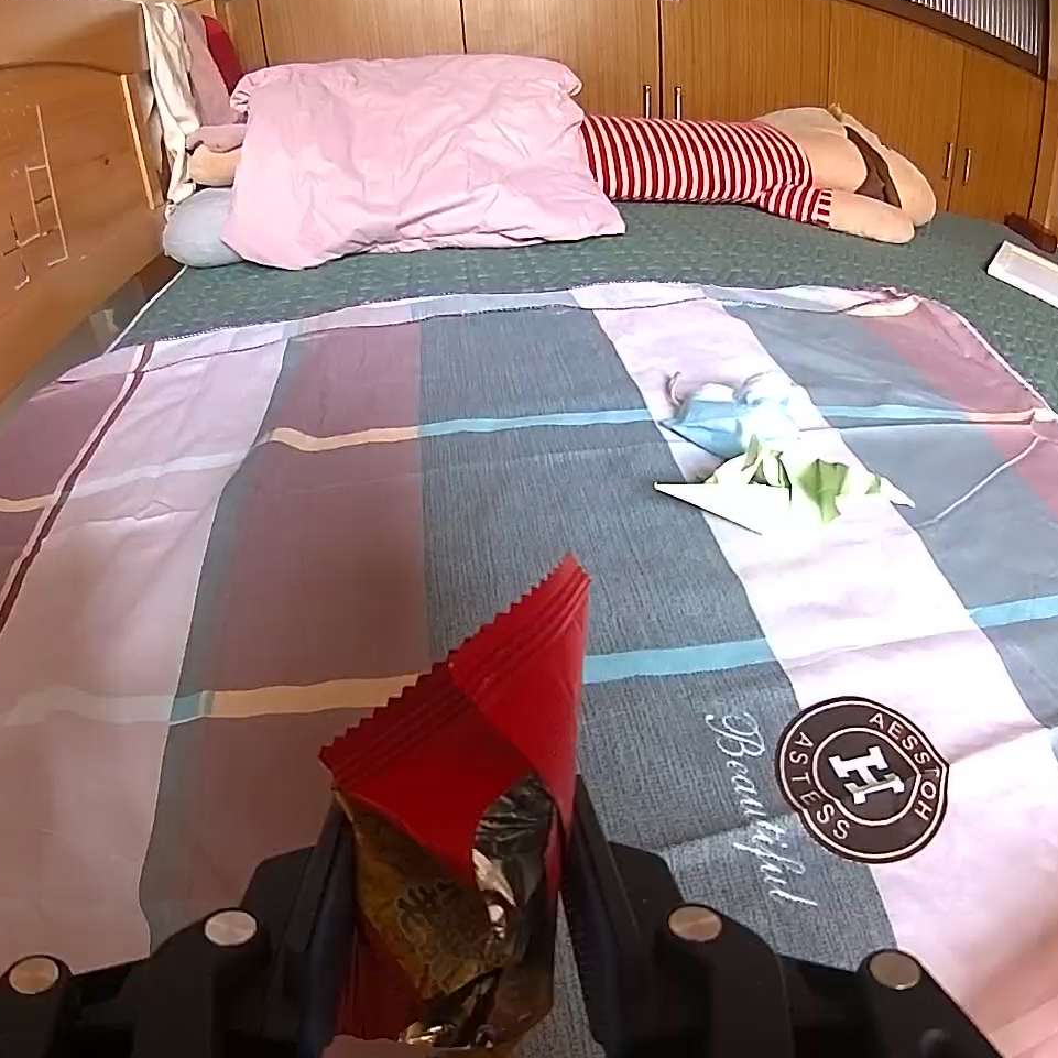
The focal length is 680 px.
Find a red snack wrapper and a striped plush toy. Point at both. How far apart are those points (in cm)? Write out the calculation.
Red snack wrapper: pixel (454, 785), depth ~ 9.8 cm
Striped plush toy: pixel (803, 163), depth ~ 80.2 cm
Offset in the image plane ~ 94.1 cm
Depth offset = 80.2 - 9.8 = 70.4 cm
Total distance = sqrt(offset in the image plane**2 + depth offset**2) = sqrt(94.1**2 + 70.4**2) = 117.5 cm
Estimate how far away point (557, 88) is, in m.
0.765
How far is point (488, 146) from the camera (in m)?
0.707
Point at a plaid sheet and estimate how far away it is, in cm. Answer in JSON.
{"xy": [973, 730], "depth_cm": 24.8}
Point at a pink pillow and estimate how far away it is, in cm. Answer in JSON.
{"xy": [411, 153], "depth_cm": 69.6}
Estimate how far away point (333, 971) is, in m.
0.079
